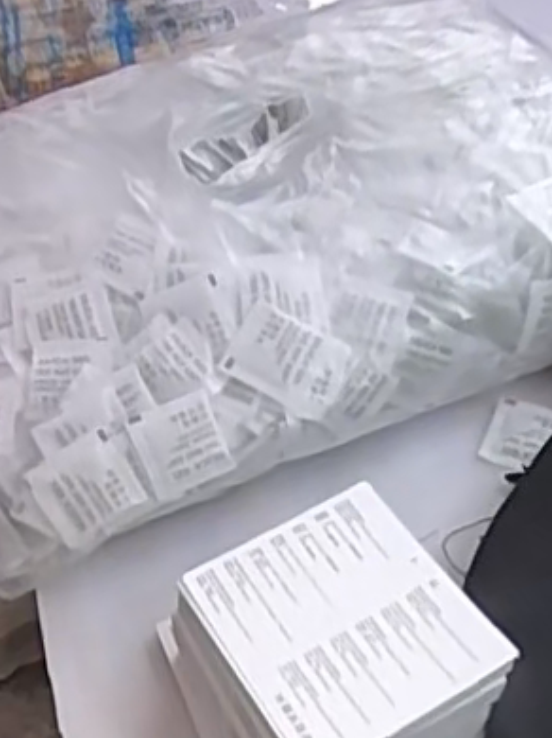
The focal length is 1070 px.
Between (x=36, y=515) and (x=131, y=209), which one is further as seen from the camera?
(x=131, y=209)

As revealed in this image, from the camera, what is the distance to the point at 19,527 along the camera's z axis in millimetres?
481

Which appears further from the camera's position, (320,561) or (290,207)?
(290,207)

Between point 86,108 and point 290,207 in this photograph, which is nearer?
point 290,207

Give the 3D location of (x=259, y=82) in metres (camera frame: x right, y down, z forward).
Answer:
(-0.010, -0.173, 0.656)

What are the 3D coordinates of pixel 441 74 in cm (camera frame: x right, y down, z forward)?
(9.8, -17.4, 64.9)

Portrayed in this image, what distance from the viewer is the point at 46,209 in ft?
1.835

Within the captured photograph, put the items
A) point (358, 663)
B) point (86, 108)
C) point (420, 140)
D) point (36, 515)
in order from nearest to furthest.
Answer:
1. point (358, 663)
2. point (36, 515)
3. point (420, 140)
4. point (86, 108)

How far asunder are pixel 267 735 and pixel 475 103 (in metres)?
0.380

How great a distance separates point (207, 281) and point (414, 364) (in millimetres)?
108

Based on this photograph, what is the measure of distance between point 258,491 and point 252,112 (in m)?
0.230

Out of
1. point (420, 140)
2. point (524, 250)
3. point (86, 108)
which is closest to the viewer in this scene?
point (524, 250)

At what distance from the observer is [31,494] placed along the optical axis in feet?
1.573

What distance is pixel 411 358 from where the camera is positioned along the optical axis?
1.691ft

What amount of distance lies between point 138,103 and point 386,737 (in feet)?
1.350

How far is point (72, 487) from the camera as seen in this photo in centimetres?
48.1

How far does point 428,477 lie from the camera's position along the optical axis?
1.759ft

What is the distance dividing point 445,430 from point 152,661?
0.629 ft

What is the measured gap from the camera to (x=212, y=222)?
527 mm

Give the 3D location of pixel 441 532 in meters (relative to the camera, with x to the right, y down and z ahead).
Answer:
(0.080, 0.080, 0.519)

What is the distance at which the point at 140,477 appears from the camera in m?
0.484

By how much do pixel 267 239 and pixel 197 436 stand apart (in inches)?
4.21

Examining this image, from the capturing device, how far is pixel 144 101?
2.105 ft
